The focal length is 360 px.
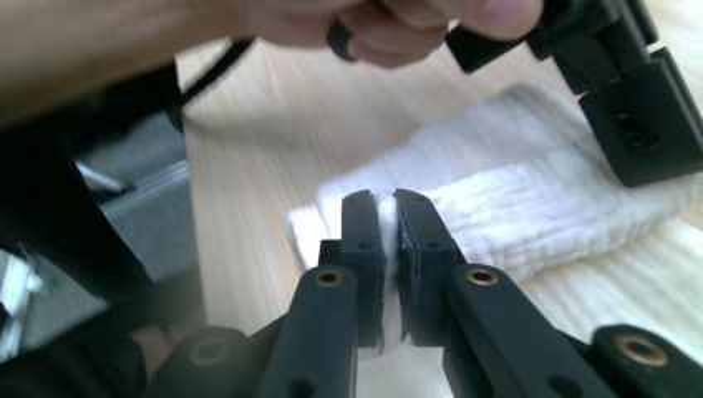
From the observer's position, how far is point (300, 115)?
0.835 ft

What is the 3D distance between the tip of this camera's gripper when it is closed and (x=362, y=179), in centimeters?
9.2

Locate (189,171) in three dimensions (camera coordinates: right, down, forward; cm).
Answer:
(-10.8, -1.8, 24.0)

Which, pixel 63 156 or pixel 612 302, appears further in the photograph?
pixel 63 156

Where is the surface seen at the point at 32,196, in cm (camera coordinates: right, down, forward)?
(-26.7, -0.2, 29.9)

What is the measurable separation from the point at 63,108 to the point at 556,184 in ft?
0.98

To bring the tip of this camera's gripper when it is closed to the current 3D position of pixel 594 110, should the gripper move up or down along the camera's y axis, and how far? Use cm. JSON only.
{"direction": "up", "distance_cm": 3.7}

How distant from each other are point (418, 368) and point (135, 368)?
0.689 ft

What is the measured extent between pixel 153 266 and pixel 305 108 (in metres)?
1.02

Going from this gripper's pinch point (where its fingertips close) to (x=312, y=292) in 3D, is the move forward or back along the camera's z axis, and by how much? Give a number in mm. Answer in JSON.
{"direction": "back", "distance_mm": 48}

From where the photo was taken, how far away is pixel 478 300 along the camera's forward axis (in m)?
0.06

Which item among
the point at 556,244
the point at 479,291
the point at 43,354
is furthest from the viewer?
the point at 43,354

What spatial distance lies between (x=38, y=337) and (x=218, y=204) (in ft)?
3.94

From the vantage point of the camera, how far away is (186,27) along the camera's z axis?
159 millimetres

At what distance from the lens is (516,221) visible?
0.13 m

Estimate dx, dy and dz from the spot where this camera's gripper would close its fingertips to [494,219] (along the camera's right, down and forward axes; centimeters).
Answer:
(4.6, 0.1, 2.4)

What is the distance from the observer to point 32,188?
294 mm

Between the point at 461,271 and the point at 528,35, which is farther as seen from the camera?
the point at 528,35

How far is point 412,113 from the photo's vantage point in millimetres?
230

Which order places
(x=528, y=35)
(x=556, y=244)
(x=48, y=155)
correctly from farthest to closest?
1. (x=48, y=155)
2. (x=556, y=244)
3. (x=528, y=35)

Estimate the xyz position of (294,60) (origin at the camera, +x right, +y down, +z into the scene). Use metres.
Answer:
(-0.048, -0.117, 0.305)

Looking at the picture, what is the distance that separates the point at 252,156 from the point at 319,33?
9.9 centimetres

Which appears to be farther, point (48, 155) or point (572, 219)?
point (48, 155)

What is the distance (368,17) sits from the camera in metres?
0.15

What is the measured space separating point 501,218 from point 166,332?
264mm

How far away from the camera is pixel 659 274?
140mm

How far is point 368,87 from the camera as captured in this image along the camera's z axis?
0.26 metres
